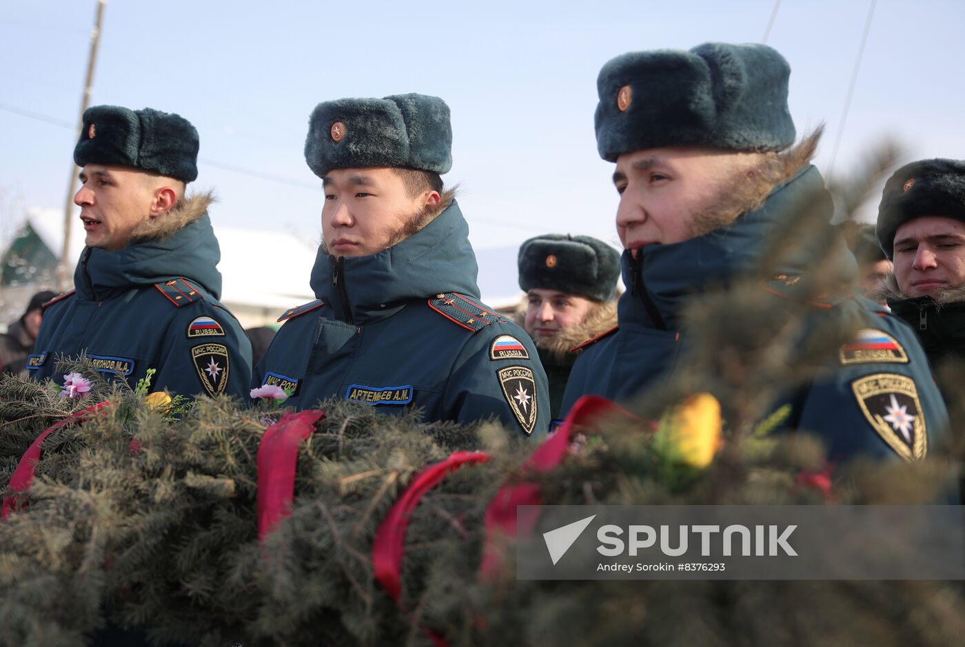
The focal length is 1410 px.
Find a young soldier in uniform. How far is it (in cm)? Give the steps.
Pixel: (720, 231)
Edge pixels: (622, 58), (865, 454)
Size in the image = sqrt((865 - 622)**2 + (454 - 58)**2) = 465 px
Real size ~ 68.1 cm
Distance = focal length * real size / size in the image = 1410 * 68.1 / 465 = 206.5 cm
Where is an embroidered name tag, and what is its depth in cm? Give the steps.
Pixel: (379, 395)
Edge pixels: (345, 393), (411, 395)
Size in the image = sqrt((411 - 345)**2 + (395 - 393)**2) = 66 px
Real size ~ 12.0 cm
Distance = focal length * real size / size in the image = 1410 * 12.0 / 66 = 256.4 cm
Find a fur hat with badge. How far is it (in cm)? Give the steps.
Pixel: (695, 100)
Edge pixels: (596, 106), (786, 94)
Size in the image = sqrt((786 - 596)**2 + (106 - 94)**2) = 190 px
Real size ~ 27.9 cm
Distance = focal length * real size / size in the image = 1410 * 27.9 / 190 = 207.0 cm
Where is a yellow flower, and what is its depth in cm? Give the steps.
Pixel: (696, 429)
Edge pixels: (692, 466), (699, 393)
Size in the image = sqrt((699 - 692)**2 + (466 - 393)**2) = 73 px
Real size ~ 7.4 cm
Distance = focal length * real size / size in the image = 1410 * 7.4 / 73 = 142.9 cm
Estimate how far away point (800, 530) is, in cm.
139.5
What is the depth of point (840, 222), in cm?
139.9
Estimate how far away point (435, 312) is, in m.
2.706
